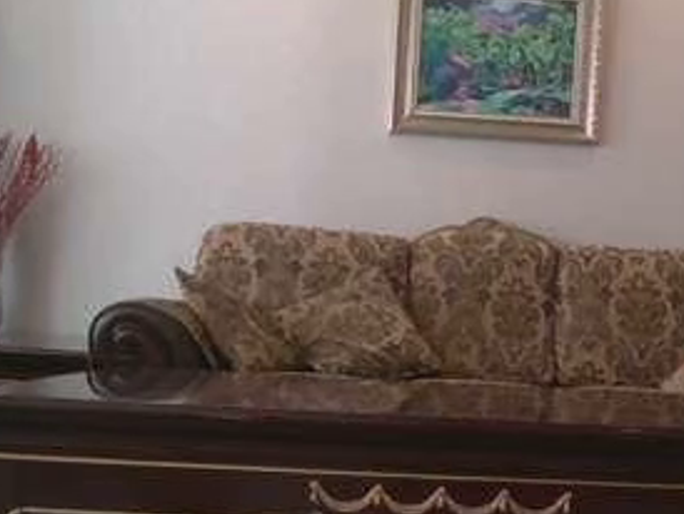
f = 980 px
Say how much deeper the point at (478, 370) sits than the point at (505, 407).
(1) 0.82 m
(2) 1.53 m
2
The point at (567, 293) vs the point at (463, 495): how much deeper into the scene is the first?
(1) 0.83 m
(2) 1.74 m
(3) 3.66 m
2
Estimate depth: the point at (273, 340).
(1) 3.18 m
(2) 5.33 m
1
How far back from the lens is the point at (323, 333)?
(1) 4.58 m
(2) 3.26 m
2
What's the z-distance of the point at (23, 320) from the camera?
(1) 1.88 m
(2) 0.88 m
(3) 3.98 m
3
